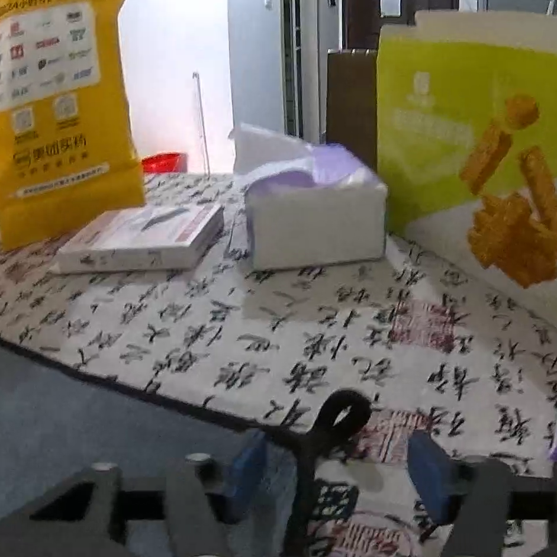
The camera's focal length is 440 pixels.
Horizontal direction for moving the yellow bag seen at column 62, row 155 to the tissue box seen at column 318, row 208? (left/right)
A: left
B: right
B: right
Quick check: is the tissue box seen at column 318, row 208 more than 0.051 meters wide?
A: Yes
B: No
A: Yes
